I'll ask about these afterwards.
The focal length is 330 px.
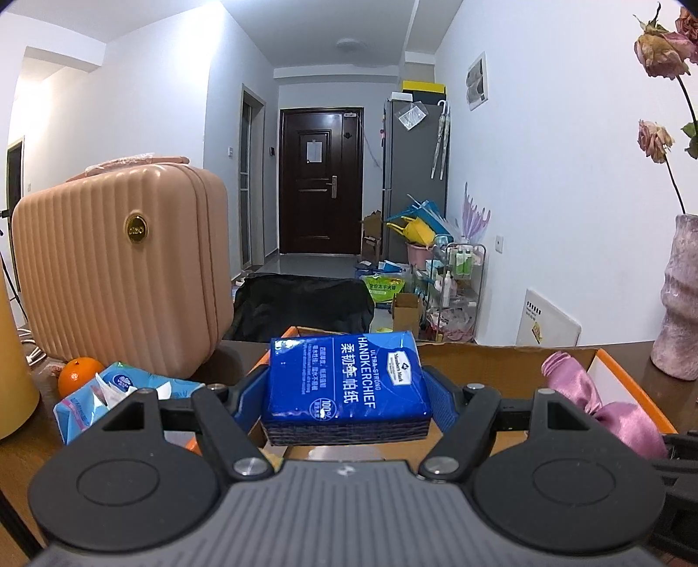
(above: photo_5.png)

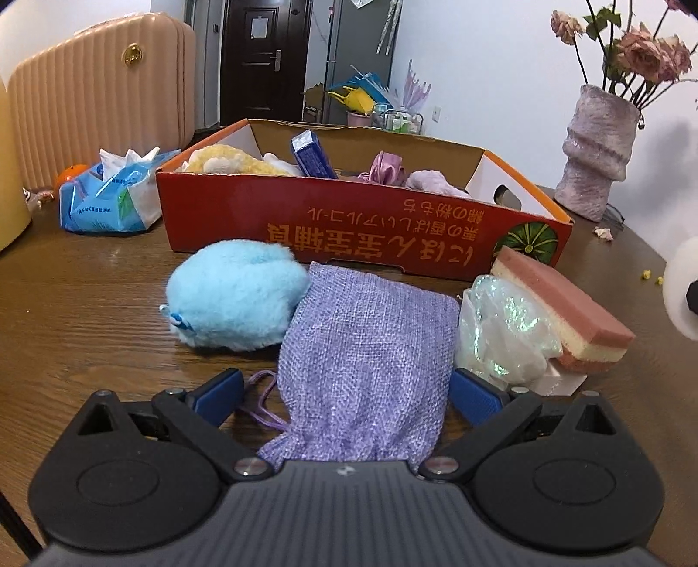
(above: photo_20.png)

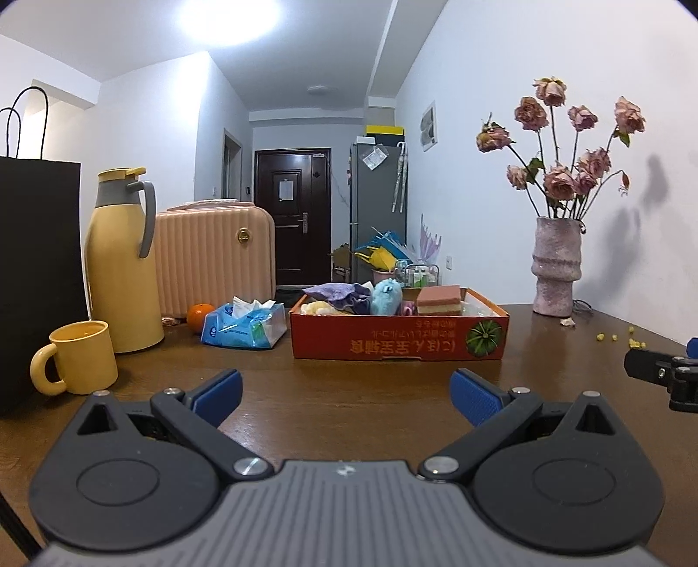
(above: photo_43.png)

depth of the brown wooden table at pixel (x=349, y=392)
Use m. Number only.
0.37

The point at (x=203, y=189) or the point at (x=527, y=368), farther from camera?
point at (x=203, y=189)

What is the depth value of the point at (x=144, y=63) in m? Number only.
2.15

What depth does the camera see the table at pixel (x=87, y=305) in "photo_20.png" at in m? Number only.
0.18

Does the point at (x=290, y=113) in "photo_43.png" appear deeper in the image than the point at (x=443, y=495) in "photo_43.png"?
yes

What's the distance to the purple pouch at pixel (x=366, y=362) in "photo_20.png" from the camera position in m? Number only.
0.14

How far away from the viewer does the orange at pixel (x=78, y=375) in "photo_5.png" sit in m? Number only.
0.23

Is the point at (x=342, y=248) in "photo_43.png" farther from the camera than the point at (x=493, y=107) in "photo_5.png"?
yes

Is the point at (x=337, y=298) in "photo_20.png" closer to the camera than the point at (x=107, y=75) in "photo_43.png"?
yes

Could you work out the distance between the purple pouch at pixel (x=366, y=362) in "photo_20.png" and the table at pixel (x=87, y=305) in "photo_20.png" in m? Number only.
0.20

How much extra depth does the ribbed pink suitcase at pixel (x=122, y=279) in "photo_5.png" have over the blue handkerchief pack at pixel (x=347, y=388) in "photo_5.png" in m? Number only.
0.13

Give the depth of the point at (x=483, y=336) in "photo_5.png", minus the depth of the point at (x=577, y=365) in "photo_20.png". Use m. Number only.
1.62

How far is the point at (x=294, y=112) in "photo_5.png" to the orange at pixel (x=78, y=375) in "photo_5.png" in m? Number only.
4.58

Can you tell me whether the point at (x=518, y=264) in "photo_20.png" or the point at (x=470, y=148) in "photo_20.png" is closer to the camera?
point at (x=518, y=264) in "photo_20.png"

